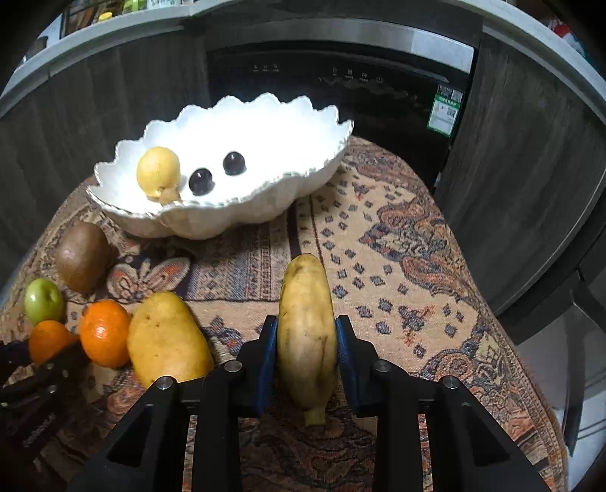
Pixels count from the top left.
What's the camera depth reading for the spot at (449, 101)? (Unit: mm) about 257 mm
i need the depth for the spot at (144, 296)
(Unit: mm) about 152 mm
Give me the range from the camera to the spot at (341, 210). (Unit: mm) about 220 mm
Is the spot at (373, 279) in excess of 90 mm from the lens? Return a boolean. true
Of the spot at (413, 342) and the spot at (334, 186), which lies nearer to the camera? the spot at (413, 342)
